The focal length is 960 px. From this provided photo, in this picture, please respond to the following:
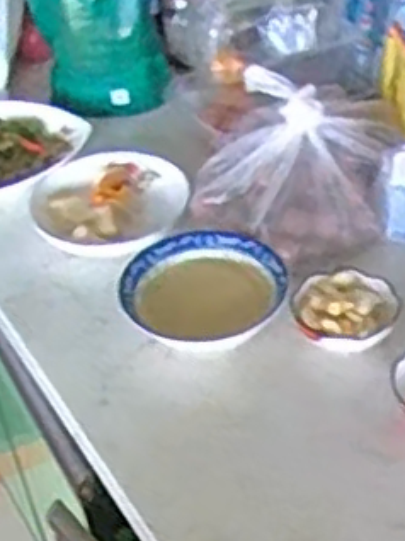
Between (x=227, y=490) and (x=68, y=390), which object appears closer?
(x=227, y=490)

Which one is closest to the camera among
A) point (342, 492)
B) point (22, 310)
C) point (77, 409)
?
point (342, 492)

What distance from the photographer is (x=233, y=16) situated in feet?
3.776

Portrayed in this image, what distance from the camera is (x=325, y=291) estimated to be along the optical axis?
0.872 m

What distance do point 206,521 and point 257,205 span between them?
0.346 metres

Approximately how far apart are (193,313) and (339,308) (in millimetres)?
136

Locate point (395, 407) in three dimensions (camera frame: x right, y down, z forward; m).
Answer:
(0.167, 0.118, 0.811)

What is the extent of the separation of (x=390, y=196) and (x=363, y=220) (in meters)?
0.047

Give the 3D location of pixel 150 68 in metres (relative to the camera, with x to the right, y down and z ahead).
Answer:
(-0.061, -0.240, 1.194)

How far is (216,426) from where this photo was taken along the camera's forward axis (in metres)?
0.824

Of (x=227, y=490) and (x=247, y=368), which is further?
(x=247, y=368)

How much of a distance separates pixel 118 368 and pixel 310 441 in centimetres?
19.7

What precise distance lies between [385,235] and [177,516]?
387 mm

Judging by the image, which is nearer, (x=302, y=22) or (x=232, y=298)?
(x=232, y=298)

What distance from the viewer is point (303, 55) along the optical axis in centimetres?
109.6

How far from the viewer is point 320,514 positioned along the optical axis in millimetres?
739

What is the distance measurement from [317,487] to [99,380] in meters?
0.230

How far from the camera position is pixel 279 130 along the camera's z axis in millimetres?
966

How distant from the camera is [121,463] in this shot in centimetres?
78.7

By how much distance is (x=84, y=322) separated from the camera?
92.8 cm

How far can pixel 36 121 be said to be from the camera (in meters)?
1.174

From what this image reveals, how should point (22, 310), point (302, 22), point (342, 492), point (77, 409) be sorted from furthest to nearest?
point (302, 22) > point (22, 310) > point (77, 409) > point (342, 492)

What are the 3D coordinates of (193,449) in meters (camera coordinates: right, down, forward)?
(-0.008, 0.152, 0.803)
